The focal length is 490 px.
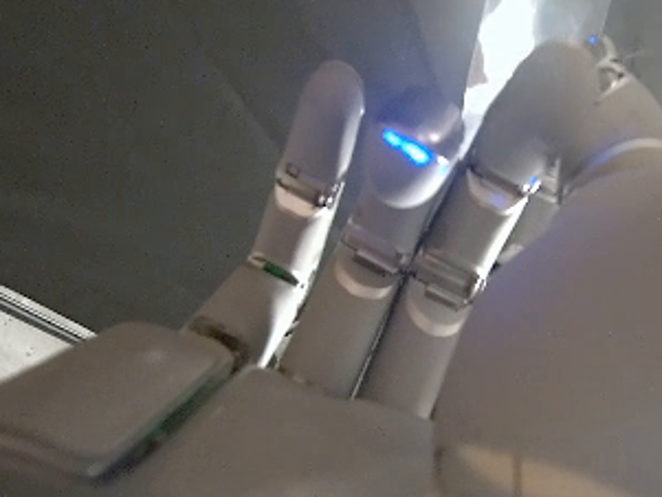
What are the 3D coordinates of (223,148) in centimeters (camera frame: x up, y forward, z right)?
(10.2, 59.6, -11.3)

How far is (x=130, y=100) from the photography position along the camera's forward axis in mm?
544

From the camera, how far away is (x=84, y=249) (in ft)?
2.234

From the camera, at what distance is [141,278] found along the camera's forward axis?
2.406ft

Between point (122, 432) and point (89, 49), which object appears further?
point (89, 49)

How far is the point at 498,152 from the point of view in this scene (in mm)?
102

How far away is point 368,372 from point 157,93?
1.614ft

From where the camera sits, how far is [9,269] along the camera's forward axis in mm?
689

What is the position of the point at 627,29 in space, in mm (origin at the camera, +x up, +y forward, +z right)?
(246, 549, 360)

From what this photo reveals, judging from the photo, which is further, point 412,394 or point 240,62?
point 240,62

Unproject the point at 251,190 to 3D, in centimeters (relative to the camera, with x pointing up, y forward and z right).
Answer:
(6.4, 64.5, -9.0)

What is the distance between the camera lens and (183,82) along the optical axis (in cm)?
53.6

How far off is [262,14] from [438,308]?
447 mm

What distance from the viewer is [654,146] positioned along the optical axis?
7.7 cm

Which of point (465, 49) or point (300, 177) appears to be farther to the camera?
point (465, 49)

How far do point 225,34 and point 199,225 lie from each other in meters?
0.245

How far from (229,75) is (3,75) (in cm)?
18.8

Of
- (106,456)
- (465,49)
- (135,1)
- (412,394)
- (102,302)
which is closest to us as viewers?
(106,456)

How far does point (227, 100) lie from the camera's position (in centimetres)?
55.4

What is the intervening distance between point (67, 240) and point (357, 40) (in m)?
0.413

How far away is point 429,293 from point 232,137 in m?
0.510

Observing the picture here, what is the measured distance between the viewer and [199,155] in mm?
599

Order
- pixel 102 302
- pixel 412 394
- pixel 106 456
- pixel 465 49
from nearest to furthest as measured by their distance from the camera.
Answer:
pixel 106 456 → pixel 412 394 → pixel 465 49 → pixel 102 302
